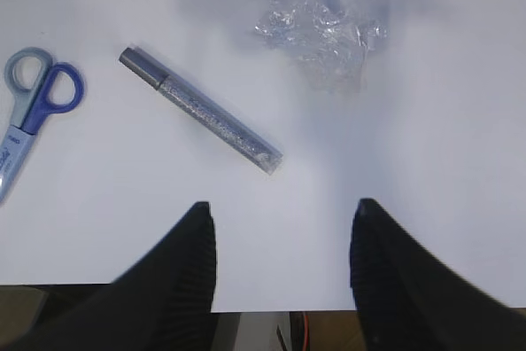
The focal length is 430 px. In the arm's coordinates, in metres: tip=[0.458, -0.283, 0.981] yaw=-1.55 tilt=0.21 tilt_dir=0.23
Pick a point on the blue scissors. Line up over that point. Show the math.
Blue scissors: pixel (34, 106)
Going straight down, the gripper lands at: (287, 98)
Offset right in the picture ~ -0.176 m
Offset up in the picture ~ -0.005 m
Picture right, in the arm's axes = (cos(yaw), sin(yaw)) = (cos(-1.55), sin(-1.55)) = (0.021, -1.000)
Picture up, in the arm's axes = (-sin(yaw), cos(yaw)) = (1.000, 0.021)
Move = offset right * picture right + offset up * picture up = -0.176 * (0.021, -1.000) + (-0.005) * (1.000, 0.021) = (-0.009, 0.176) m
Goal = tip + move = (0.458, -0.283) + (-0.009, 0.176) = (0.449, -0.107) m
Length of the move = sqrt((-0.009)**2 + 0.176**2) = 0.176 m
Lined up before moving (within 0.02 m)? 0.176 >= 0.02, so no
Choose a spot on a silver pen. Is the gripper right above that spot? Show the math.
Silver pen: pixel (175, 89)
Going straight down, the gripper lands at: (287, 98)
Offset right in the picture ~ -0.076 m
Offset up in the picture ~ 0.008 m
Picture right, in the arm's axes = (cos(yaw), sin(yaw)) = (cos(-1.55), sin(-1.55)) = (0.021, -1.000)
Picture up, in the arm's axes = (-sin(yaw), cos(yaw)) = (1.000, 0.021)
Move = offset right * picture right + offset up * picture up = -0.076 * (0.021, -1.000) + 0.008 * (1.000, 0.021) = (0.006, 0.076) m
Goal = tip + move = (0.458, -0.283) + (0.006, 0.076) = (0.464, -0.207) m
Length of the move = sqrt(0.006**2 + 0.076**2) = 0.076 m
Lined up (within 0.02 m)? 0.076 >= 0.02, so no
